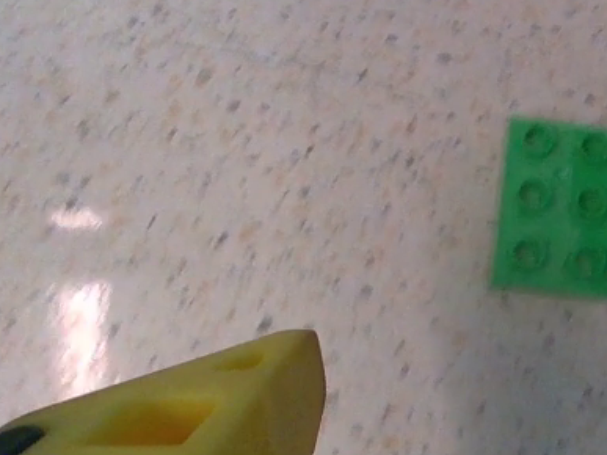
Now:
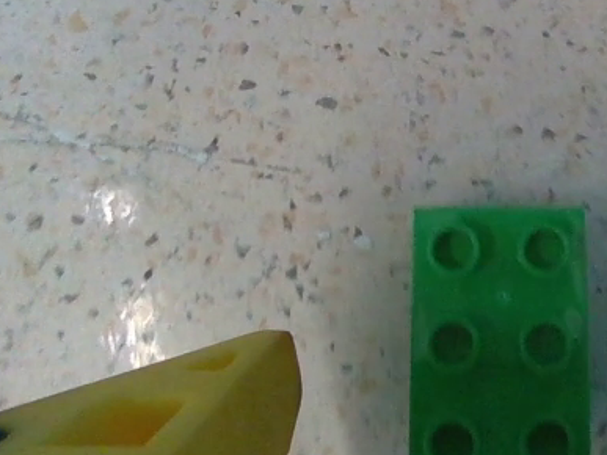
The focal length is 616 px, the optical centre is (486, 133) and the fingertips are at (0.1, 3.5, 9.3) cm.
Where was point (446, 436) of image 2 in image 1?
[521, 252]
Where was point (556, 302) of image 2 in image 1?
[599, 177]
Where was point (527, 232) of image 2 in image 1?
[583, 136]
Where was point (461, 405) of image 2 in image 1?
[535, 231]
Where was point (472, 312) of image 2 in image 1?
[546, 176]
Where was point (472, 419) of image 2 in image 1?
[541, 240]
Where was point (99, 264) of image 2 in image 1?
[276, 138]
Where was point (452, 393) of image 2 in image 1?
[530, 222]
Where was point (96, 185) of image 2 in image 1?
[280, 87]
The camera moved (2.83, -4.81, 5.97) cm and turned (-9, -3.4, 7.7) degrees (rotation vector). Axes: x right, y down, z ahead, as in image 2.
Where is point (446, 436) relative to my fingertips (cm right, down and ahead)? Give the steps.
Same point in image 1: (521, 252)
Lens distortion: small
With the camera's turn undone = (521, 252) rotated by (9, 3.4, -7.7) degrees = (566, 146)
Parallax in y = 146 - 436 = -290 px
Pixels from centre = 146 - 133 = 13 px
Depth = (focal length * move down - pixels from centre * move ahead) / parallax = (616 * (-4.81) - 13 * 5.97) / (-290) = (-2962.96 - 77.61) / (-290) = -3040.57 / (-290) = 10.5 cm
Right of the camera = (x - centre x) * depth / focal length = (446 - 486) * 10.5 / 616 = -0.7 cm
Down from the camera = (y - centre y) * depth / focal length = (436 - 133) * 10.5 / 616 = 5.2 cm
From the fingertips = (right, down, depth) - fingertips = (-0.7, 5.2, 10.5) - (0.1, 3.5, 9.3) = (-0.8, 1.7, 1.2) cm
Between the fingers? no
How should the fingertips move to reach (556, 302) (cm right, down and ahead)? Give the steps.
Same point in image 1: (599, 177)
Lens distortion: small
With the camera's turn undone = (599, 177) rotated by (9, 3.4, -7.7) degrees = (636, 62)
Parallax in y = 62 - 302 = -240 px
Pixels from centre = 62 - 133 = -71 px
Depth = (focal length * move down - pixels from centre * move ahead) / parallax = (616 * (-4.81) - (-71) * 5.97) / (-240) = (-2962.96 - (-423.87)) / (-240) = -2539.09 / (-240) = 10.6 cm
Right of the camera = (x - centre x) * depth / focal length = (556 - 486) * 10.6 / 616 = 1.2 cm
Down from the camera = (y - centre y) * depth / focal length = (302 - 133) * 10.6 / 616 = 2.9 cm
From the fingertips = (right, down, depth) - fingertips = (1.2, 2.9, 10.6) - (0.1, 3.5, 9.3) = (1.1, -0.6, 1.3) cm
Between the fingers? maybe
